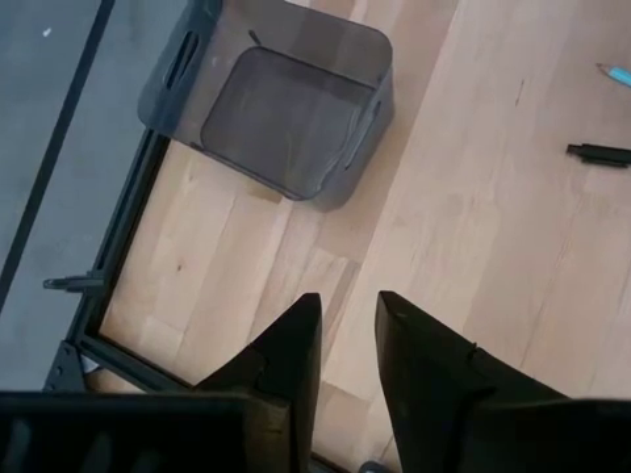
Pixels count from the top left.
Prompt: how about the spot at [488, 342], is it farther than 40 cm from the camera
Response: No.

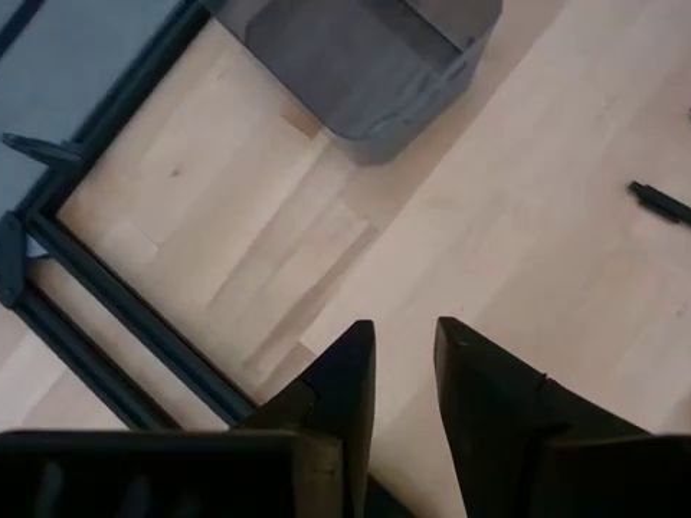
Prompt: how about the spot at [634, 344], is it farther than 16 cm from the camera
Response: Yes.

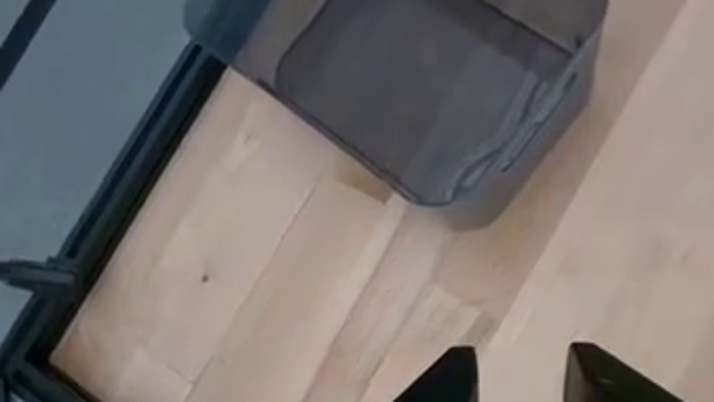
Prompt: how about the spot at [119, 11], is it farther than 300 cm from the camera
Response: No.

